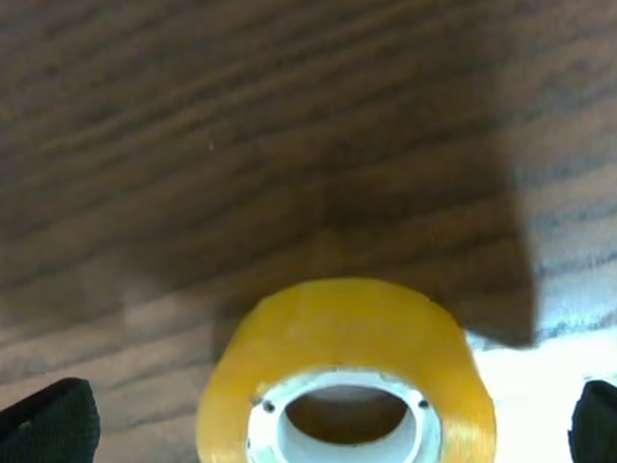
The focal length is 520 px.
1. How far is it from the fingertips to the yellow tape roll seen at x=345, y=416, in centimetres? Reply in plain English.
The yellow tape roll seen at x=345, y=416 is located 2.1cm from the end effector's fingertips.
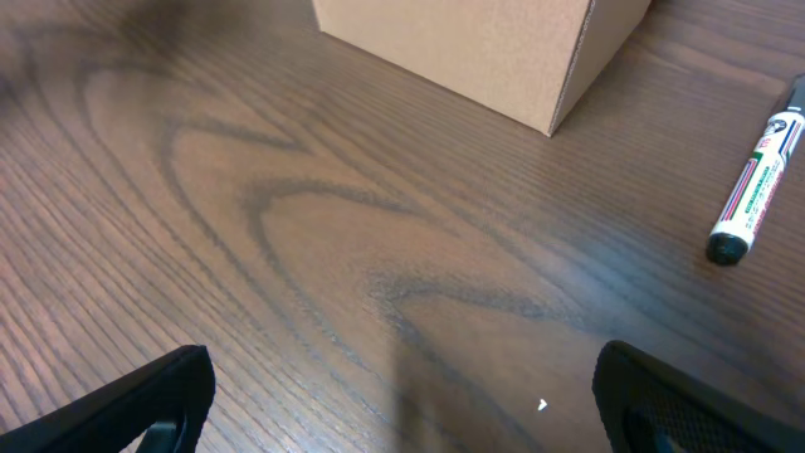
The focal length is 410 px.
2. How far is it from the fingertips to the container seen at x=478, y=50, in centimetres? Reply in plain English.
The container seen at x=478, y=50 is located 18.7cm from the end effector's fingertips.
